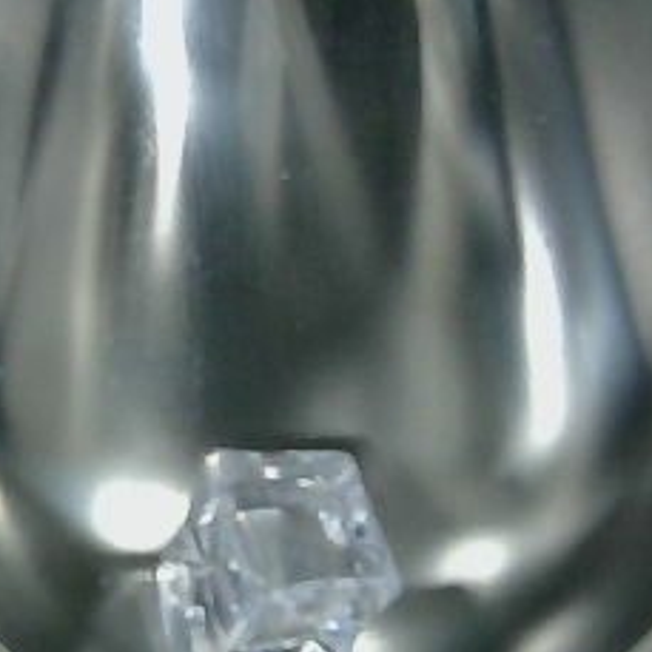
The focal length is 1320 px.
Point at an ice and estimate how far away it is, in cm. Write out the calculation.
Position in the image: (277, 568)
Opposite edges: (158, 580), (397, 580)
Span in the image = 397 - 158 = 239 px
Actual span: about 2.7 cm
Distance from the camera = focal length * actual span / span in the image = 1320 * 2.7 / 239 = 14.9 cm
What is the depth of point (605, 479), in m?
0.152
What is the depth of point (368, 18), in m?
0.170
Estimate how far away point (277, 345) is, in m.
0.164
